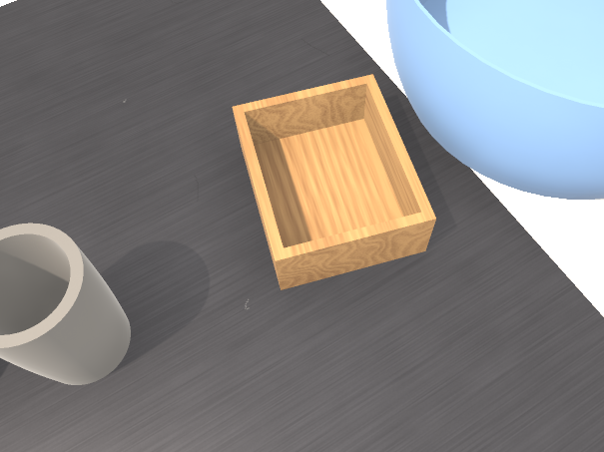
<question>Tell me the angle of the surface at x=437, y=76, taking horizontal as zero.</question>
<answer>Approx. 87°.</answer>
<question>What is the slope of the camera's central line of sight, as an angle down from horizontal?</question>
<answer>Approx. 61°.</answer>
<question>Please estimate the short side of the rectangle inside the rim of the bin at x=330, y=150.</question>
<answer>Approx. 7 centimetres.</answer>
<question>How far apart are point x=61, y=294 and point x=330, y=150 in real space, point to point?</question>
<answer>Approx. 16 centimetres.</answer>
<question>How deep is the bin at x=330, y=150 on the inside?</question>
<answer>Approx. 3 centimetres.</answer>
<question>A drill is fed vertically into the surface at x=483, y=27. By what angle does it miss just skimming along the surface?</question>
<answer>Approx. 90°.</answer>
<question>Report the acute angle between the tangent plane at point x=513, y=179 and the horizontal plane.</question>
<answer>Approx. 70°.</answer>
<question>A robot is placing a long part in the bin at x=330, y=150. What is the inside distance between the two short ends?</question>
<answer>Approx. 8 centimetres.</answer>
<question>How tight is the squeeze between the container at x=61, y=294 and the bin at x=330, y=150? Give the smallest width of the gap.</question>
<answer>Approx. 7 centimetres.</answer>
